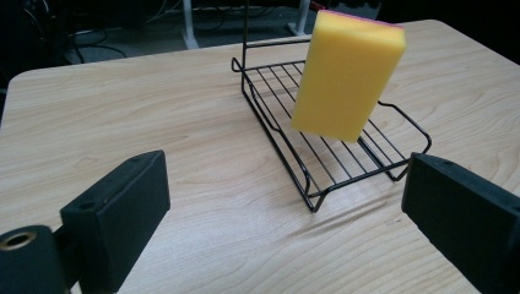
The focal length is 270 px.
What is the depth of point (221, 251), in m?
0.224
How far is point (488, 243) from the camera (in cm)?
6.3
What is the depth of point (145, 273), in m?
0.207
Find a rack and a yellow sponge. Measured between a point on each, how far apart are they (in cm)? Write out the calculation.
Rack: pixel (328, 163), depth: about 29.9 cm
Yellow sponge: pixel (358, 45), depth: about 19.8 cm
Gap in the image plane: about 9.4 cm
Depth gap = 29.9 - 19.8 = 10.1 cm
Total distance = sqrt(gap in the image plane^2 + depth gap^2) = sqrt(9.4^2 + 10.1^2) = 13.8 cm
